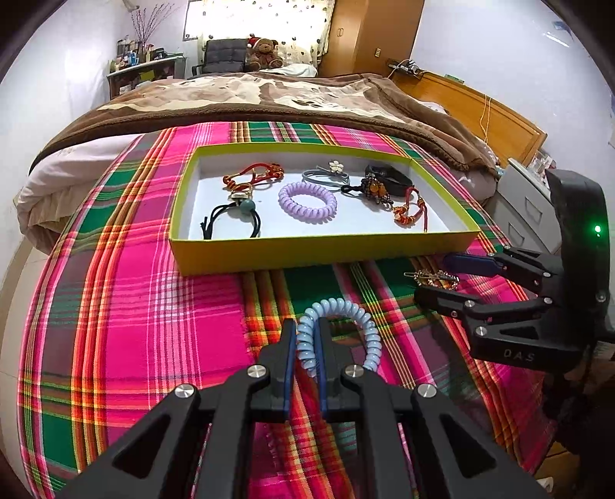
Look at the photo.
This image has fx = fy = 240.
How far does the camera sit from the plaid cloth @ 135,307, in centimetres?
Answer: The camera is 12.4 centimetres from the plaid cloth @ 135,307.
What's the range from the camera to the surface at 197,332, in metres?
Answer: Around 0.125 metres.
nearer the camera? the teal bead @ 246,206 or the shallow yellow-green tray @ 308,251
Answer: It's the shallow yellow-green tray.
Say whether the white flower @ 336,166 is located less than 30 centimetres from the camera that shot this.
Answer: yes
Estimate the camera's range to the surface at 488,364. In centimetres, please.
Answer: Its depth is about 13.4 centimetres.
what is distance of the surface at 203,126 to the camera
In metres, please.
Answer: 0.325 metres, roughly.
